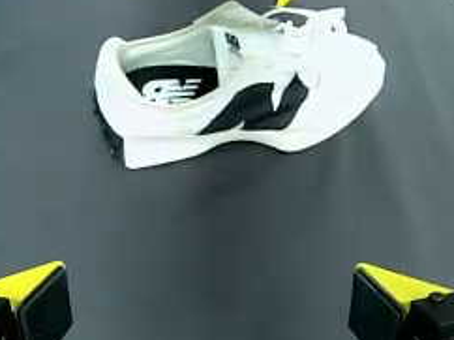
Going by the photo, to move the insole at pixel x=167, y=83 to where the shoe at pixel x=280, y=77 is, would you go right or left?
Answer: Right.
For grasp planning: is the width of the shoe less than 18 cm?
Answer: Yes.
